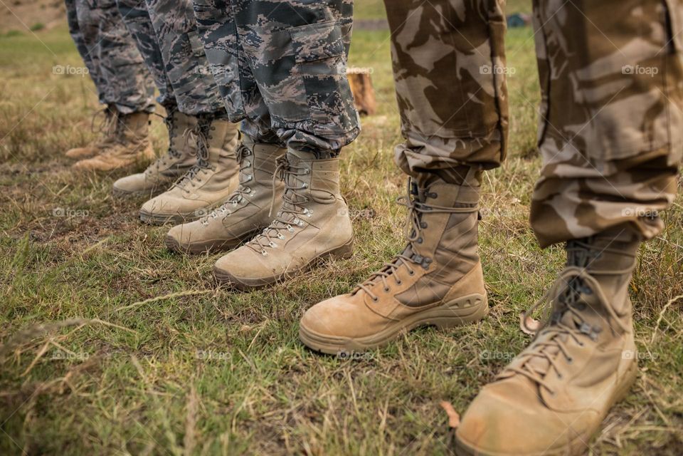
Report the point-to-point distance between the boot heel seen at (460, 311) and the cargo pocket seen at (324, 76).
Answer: Approx. 439 mm.
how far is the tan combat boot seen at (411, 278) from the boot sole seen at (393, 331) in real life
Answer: Approx. 82 mm.
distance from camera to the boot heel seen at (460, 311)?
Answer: Approx. 1114 mm.
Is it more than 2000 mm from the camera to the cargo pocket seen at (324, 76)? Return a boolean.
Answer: False
